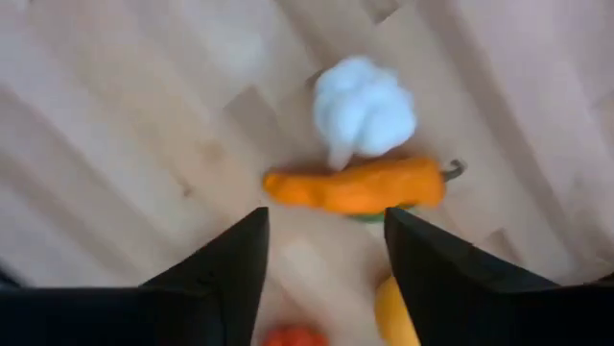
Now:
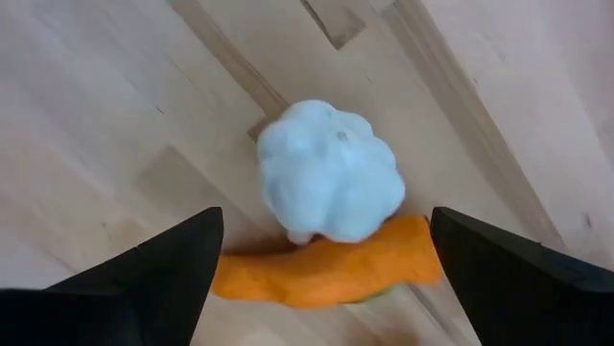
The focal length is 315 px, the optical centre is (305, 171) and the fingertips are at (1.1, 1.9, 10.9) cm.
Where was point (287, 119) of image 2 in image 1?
[339, 67]
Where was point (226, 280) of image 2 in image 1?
[283, 184]
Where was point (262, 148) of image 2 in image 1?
[319, 86]
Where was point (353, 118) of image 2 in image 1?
[384, 72]
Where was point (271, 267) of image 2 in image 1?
[315, 178]
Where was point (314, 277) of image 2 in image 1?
[346, 187]
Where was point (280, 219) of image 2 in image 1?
[324, 140]
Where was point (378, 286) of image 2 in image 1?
[392, 202]
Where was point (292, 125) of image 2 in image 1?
[342, 72]
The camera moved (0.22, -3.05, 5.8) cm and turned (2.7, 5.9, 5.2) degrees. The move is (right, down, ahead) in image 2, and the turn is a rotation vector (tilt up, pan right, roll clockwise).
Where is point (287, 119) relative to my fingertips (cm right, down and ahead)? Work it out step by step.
In image 1: (339, 67)
Lens distortion: small
Without the rotation = (339, 67) rotated by (-2.7, -5.9, -5.2) degrees = (298, 82)
Shift in y = 82 − 119 = -37 px
Pixels from centre = 82 − 171 = -89 px
Depth = (focal length × move down − pixels from centre × move ahead) ÷ shift = (315 × (-3.05) − (-89) × 5.8) ÷ (-37) = (-960.75 − (-516.2)) ÷ (-37) = -444.55 ÷ (-37) = 12.0 cm
Right of the camera = (x − centre x) × depth ÷ focal length = (287 − 305) × 12.0 ÷ 315 = -0.7 cm
Down from the camera = (y − centre y) × depth ÷ focal length = (119 − 171) × 12.0 ÷ 315 = -2.0 cm
Offset = (right, down, depth) − fingertips = (-0.7, -2.0, 12.0) − (1.1, 1.9, 10.9) = (-1.8, -3.9, 1.1) cm
Between the fingers? no
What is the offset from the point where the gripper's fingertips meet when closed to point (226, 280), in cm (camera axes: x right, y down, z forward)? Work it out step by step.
In image 1: (283, 184)
Lens distortion: small
Without the rotation = (283, 184) rotated by (-2.7, -5.9, -5.2) degrees = (252, 203)
Shift in y = 203 − 280 = -77 px
Pixels from centre = 203 − 171 = 32 px
Depth = (focal length × move down − pixels from centre × move ahead) ÷ shift = (315 × (-3.05) − 32 × 5.8) ÷ (-77) = (-960.75 − 185.6) ÷ (-77) = -1146.35 ÷ (-77) = 14.9 cm
Right of the camera = (x − centre x) × depth ÷ focal length = (226 − 305) × 14.9 ÷ 315 = -3.7 cm
Down from the camera = (y − centre y) × depth ÷ focal length = (280 − 171) × 14.9 ÷ 315 = 5.2 cm
Offset = (right, down, depth) − fingertips = (-3.7, 5.2, 14.9) − (1.1, 1.9, 10.9) = (-4.8, 3.3, 4.0) cm
Between the fingers? no
